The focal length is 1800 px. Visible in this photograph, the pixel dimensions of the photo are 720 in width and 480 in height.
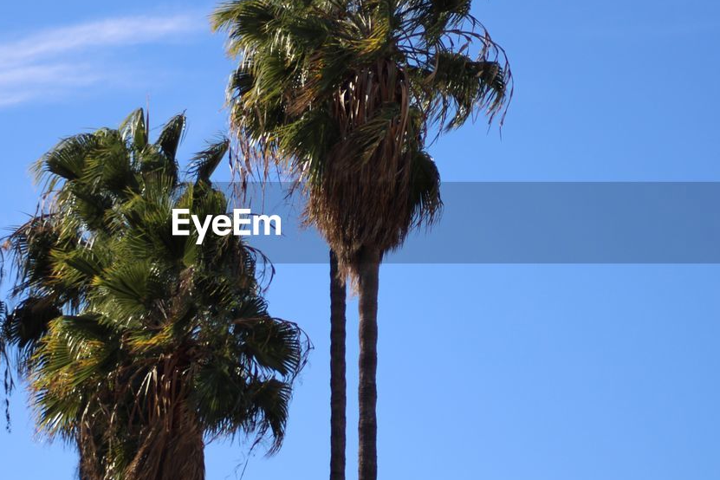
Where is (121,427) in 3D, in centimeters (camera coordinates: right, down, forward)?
(-360, 283, 2708)

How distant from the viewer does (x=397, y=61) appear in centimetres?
2627

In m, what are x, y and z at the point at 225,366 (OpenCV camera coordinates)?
(-1.96, 1.84, 26.23)

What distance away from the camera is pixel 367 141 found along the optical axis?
83.2 ft

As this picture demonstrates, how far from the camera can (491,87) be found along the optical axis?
2656cm

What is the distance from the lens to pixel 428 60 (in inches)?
1038

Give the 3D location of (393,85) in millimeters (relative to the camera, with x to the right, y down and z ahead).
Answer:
(489, -2238, 26002)

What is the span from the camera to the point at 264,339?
26488mm

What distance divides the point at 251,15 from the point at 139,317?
4889mm

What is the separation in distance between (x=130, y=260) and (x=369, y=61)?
4782 mm

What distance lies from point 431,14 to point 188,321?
580cm

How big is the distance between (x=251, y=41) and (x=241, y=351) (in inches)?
186

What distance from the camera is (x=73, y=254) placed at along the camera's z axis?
28252mm

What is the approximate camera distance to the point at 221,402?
25.9 metres

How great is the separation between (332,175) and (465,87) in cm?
256

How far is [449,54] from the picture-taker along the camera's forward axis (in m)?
26.5

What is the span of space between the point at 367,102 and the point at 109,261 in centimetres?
510

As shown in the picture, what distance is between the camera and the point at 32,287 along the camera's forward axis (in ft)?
106
